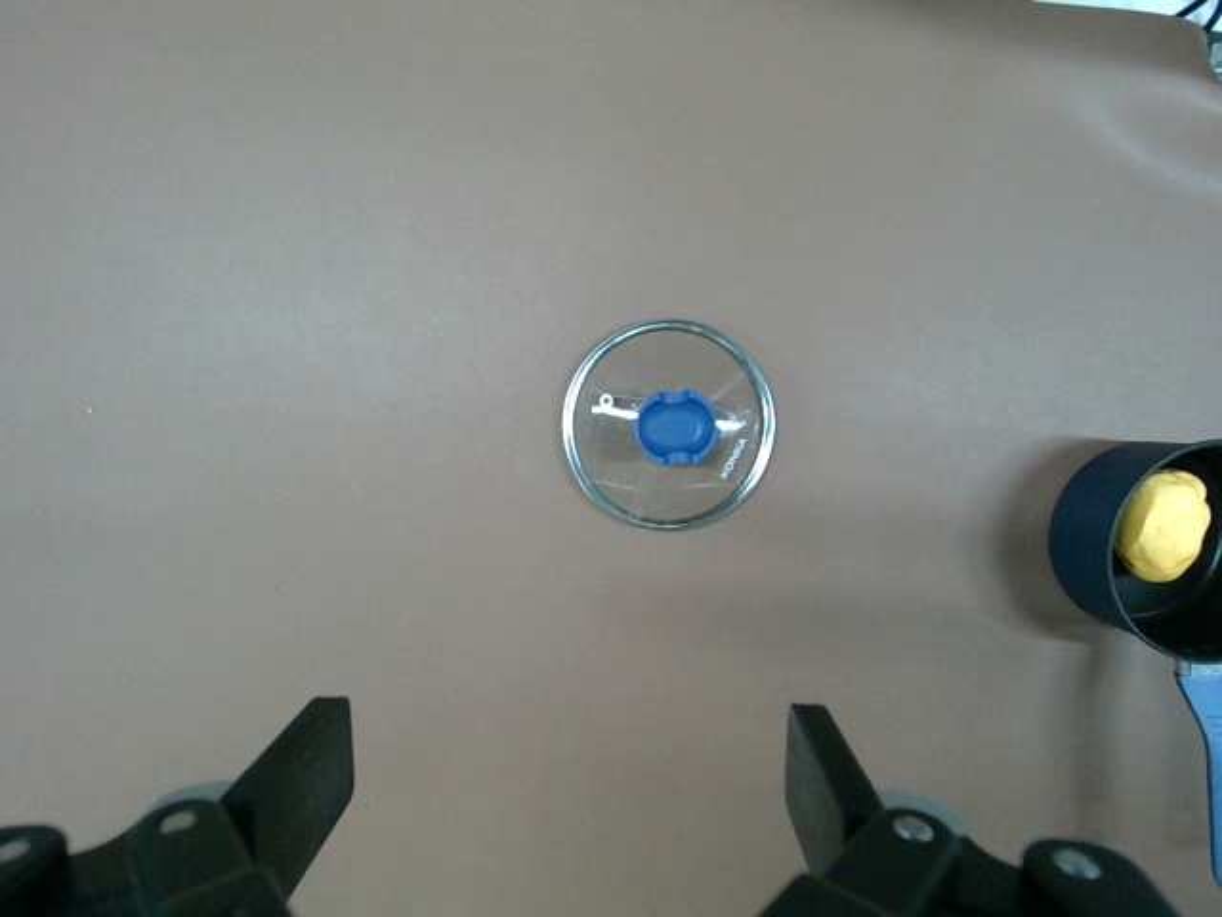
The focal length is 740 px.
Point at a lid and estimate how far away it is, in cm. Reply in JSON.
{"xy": [669, 426], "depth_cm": 55.7}
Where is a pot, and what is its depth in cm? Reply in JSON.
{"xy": [1093, 554], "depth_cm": 56.7}
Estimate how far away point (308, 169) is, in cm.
58.7
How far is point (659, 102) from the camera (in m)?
0.59
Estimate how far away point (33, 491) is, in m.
0.59
